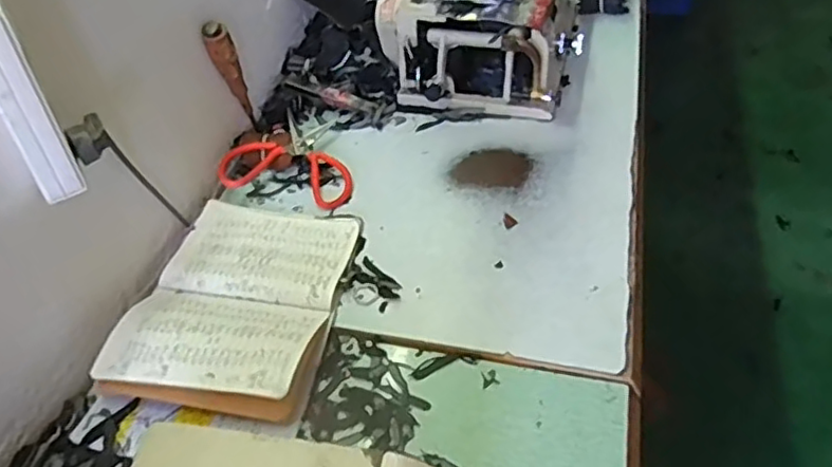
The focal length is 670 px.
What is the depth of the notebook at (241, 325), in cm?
74.7
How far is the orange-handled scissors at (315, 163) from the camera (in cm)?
91.6
